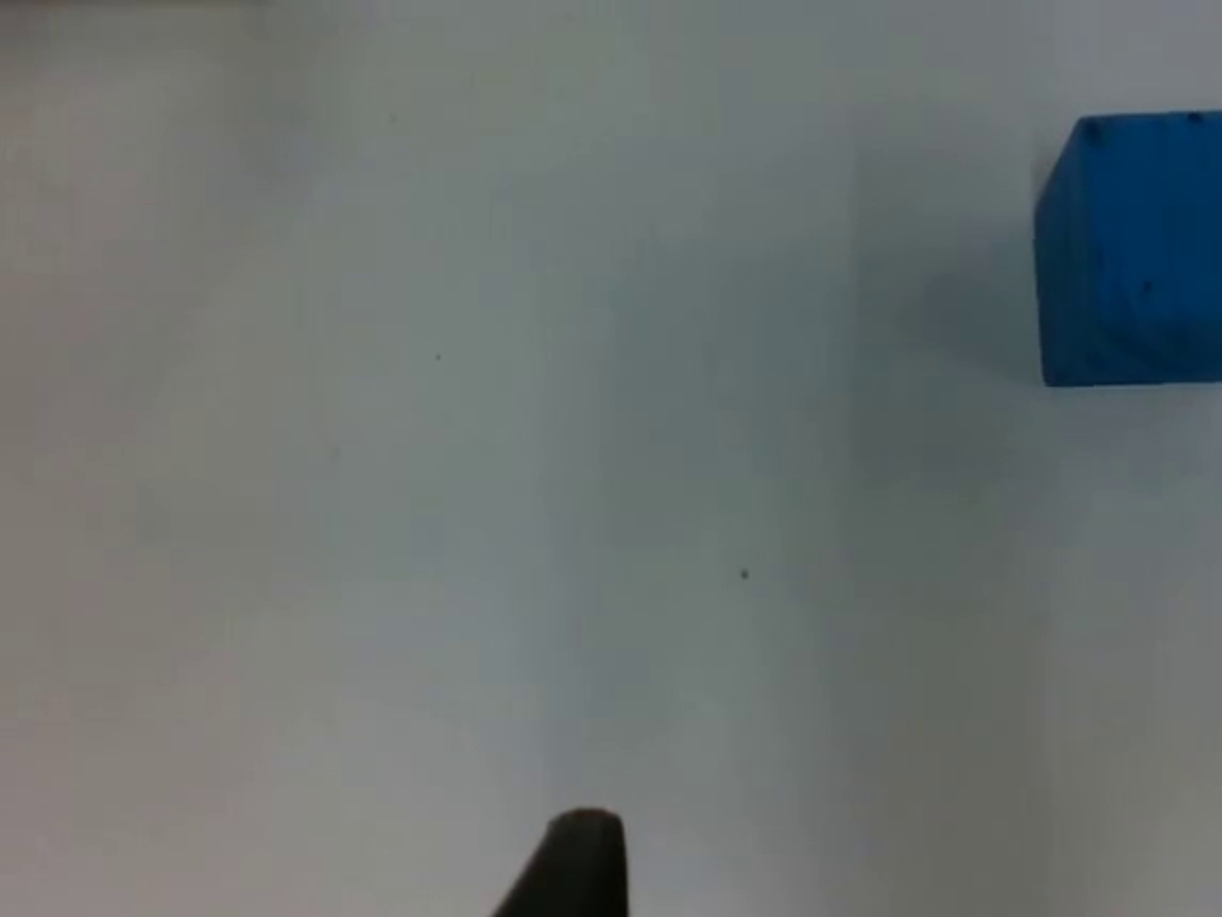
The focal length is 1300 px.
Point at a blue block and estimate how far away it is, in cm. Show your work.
Pixel: (1176, 244)
Endpoints: (1169, 112), (1182, 381)
Apparent span = sqrt((1182 - 1169)^2 + (381 - 112)^2) = 269 px
True span: about 6.4 cm
Distance = focal length * true span / apparent span = 1300 * 6.4 / 269 = 30.9 cm
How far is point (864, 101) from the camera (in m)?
0.355
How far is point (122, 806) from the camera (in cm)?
33.0
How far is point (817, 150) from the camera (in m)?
0.353
